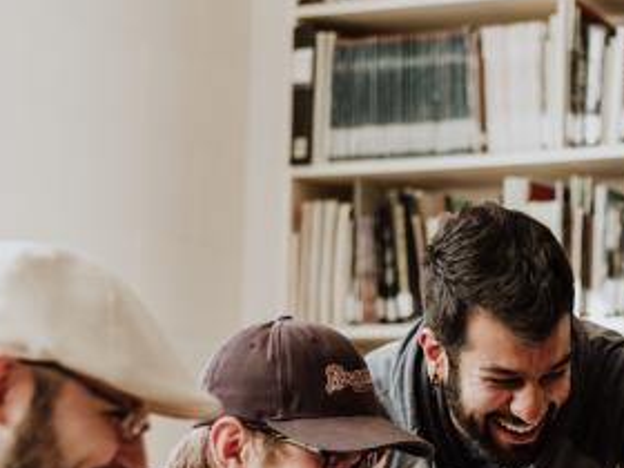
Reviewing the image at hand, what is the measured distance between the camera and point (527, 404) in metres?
2.56

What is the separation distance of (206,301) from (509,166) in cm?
80

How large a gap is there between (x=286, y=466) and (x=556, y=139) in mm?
2154

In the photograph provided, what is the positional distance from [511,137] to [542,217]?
0.23m

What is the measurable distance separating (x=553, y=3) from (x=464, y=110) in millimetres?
319

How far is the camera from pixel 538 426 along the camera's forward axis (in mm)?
2646

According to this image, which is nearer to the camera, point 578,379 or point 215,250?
point 578,379

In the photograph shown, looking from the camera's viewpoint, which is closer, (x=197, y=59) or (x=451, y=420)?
(x=451, y=420)

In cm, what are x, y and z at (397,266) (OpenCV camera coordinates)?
(20, 7, 446)

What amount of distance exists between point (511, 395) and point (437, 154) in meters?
1.92

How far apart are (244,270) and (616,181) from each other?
956mm

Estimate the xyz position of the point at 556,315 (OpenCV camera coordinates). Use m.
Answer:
(0.32, 0.11, 2.54)

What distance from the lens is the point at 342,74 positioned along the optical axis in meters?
4.59

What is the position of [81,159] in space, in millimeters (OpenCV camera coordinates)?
(-500, -162, 4266)

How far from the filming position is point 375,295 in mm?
4463

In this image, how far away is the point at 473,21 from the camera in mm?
4596

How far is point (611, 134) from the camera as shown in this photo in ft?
13.9

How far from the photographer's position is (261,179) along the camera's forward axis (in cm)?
472

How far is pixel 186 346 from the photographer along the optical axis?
452cm

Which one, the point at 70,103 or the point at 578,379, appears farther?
the point at 70,103

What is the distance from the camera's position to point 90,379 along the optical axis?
156cm
